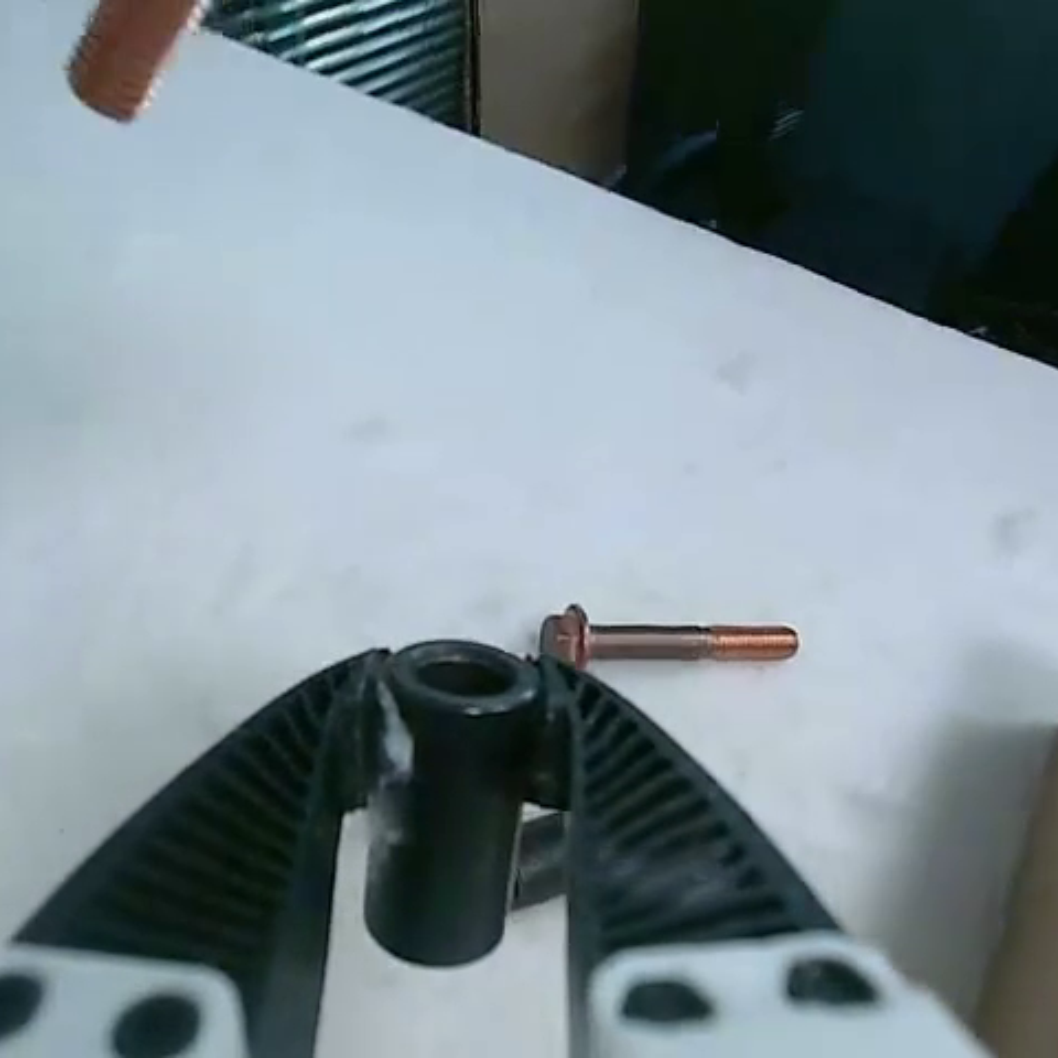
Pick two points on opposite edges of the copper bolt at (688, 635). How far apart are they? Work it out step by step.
Real size: about 7.3 cm
Edges: (541, 635), (796, 635)
Size in the image = 796 - 541 = 255 px
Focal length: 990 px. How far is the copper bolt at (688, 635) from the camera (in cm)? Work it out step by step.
Depth = focal length * real size / size in the image = 990 * 7.3 / 255 = 28.3 cm
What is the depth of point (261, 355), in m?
0.355
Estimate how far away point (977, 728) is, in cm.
27.4
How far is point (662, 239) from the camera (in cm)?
45.5
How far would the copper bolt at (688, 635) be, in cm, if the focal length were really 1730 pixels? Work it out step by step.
Depth = focal length * real size / size in the image = 1730 * 7.3 / 255 = 49.5 cm
